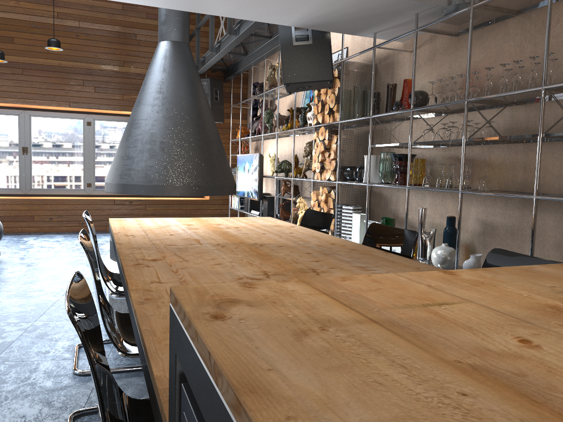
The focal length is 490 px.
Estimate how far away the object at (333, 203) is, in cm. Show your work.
Edge pixels: (328, 197), (359, 205)
Real size ≈ 31.9 cm
Apparent size = √((359 − 328)² + (205 − 197)²) = 32 px
Depth = focal length × real size ÷ apparent size = 490 × 31.9 ÷ 32 = 488.5 cm
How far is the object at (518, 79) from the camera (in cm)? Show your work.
Edge pixels: (517, 64), (515, 91)
Real size ≈ 16.5 cm
Apparent size = √((517 − 515)² + (91 − 64)²) = 27 px
Depth = focal length × real size ÷ apparent size = 490 × 16.5 ÷ 27 = 299.4 cm
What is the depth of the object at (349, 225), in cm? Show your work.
Edge pixels: (352, 205), (350, 240)
Real size ≈ 33.4 cm
Apparent size = √((352 − 350)² + (240 − 205)²) = 35 px
Depth = focal length × real size ÷ apparent size = 490 × 33.4 ÷ 35 = 467.6 cm
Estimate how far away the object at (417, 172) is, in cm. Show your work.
Edge pixels: (418, 158), (416, 186)
Real size ≈ 21.0 cm
Apparent size = √((418 − 416)² + (186 − 158)²) = 28 px
Depth = focal length × real size ÷ apparent size = 490 × 21.0 ÷ 28 = 367.5 cm
